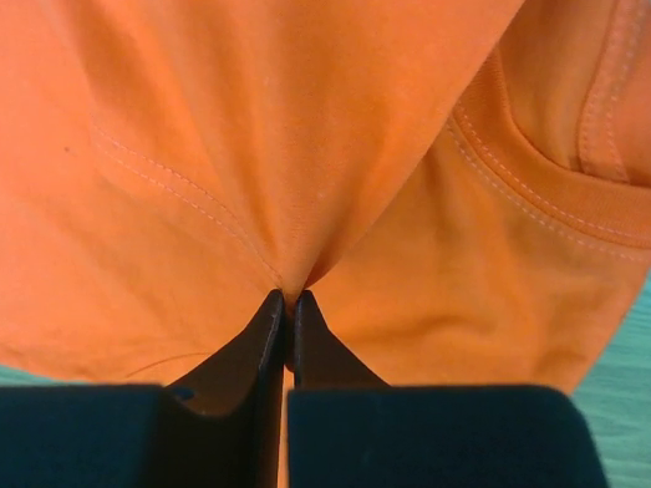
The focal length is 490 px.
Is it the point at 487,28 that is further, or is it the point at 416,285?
the point at 416,285

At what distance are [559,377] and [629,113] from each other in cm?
10.3

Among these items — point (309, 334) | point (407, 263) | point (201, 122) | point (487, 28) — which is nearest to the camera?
point (309, 334)

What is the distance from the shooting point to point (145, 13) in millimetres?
156

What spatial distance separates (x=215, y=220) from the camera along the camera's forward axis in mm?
192

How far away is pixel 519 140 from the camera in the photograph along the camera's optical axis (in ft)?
0.530

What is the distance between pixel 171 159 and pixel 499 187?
0.119m

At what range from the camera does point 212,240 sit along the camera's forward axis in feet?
0.677

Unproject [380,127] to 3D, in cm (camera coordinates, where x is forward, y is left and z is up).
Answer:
(14.4, -1.6, 3.4)

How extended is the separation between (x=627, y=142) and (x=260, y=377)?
14.2 cm

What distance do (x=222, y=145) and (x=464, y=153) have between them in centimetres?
8.3

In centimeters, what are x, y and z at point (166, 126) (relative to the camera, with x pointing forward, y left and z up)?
(17.4, 5.8, 4.3)

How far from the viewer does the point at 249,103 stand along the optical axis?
0.145 metres

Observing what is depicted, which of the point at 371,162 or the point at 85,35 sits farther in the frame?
the point at 85,35

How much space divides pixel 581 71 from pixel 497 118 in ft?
0.091

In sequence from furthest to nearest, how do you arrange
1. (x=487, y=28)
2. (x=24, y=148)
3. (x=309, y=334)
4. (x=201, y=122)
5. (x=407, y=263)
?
1. (x=24, y=148)
2. (x=407, y=263)
3. (x=201, y=122)
4. (x=487, y=28)
5. (x=309, y=334)

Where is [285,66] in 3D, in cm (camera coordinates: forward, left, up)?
(13.8, 1.1, 5.0)

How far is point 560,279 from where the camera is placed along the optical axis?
0.580 feet

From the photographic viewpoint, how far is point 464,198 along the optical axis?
6.96 inches

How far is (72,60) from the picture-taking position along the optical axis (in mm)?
190

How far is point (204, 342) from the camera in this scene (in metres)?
0.237

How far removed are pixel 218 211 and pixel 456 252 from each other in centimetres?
9.1

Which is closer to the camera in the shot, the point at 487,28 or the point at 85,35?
the point at 487,28
